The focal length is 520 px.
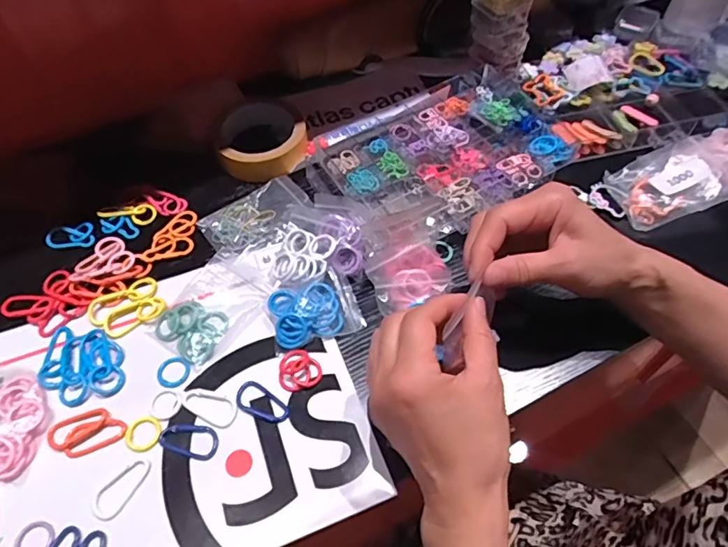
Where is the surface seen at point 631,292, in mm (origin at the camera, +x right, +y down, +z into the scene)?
(196, 14, 377)

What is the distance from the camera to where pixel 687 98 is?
0.571 m

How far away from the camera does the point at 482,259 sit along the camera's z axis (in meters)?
0.359

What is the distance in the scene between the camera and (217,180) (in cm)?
52.6

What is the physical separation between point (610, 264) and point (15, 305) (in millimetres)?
483

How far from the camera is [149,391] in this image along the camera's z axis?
403 millimetres

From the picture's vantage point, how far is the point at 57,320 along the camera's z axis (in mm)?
439

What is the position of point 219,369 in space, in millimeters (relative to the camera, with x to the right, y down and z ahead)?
(-116, 77, 414)

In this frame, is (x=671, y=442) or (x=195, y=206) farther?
(x=671, y=442)

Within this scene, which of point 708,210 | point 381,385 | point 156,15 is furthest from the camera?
point 156,15

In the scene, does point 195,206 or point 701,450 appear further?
point 701,450

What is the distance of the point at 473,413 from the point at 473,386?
1.6 cm

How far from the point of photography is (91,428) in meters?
0.387

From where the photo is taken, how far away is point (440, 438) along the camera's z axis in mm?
288

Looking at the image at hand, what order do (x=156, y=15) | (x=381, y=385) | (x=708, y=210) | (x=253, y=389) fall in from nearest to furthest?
(x=381, y=385)
(x=253, y=389)
(x=708, y=210)
(x=156, y=15)

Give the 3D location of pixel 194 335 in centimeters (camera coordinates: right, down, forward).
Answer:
(-14.0, 5.1, 42.6)

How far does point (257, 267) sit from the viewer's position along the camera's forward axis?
46.6 centimetres

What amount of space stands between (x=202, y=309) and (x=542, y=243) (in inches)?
11.06

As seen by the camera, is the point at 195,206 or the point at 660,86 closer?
the point at 195,206

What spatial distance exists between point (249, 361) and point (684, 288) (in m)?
0.333

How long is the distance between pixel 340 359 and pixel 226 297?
11.7 centimetres

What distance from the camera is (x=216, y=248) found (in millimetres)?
482

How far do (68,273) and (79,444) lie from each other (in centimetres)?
16.1
